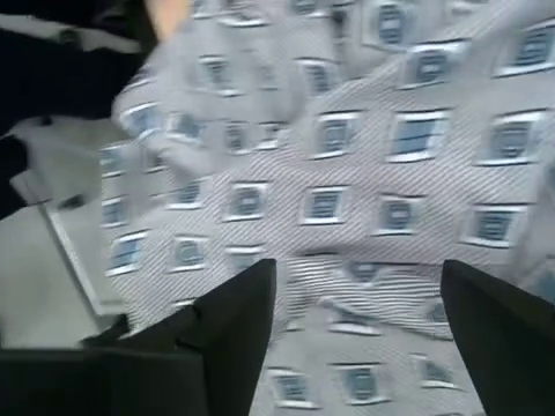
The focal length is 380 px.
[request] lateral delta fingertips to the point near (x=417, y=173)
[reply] 20 millimeters to the right.
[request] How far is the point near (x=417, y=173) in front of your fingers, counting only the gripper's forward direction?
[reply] 23 millimeters.
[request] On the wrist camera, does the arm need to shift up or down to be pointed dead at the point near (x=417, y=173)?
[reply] Up.
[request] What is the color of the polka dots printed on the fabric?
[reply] The fabric does not have polka dots; it is printed with small blue and white squares.
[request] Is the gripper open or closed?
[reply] The gripper is open, as its two fingers are apart.
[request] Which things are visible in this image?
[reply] The image shows a patterned piece of fabric, two black gripper fingers, a pale surface, and some dark items in the upper left.
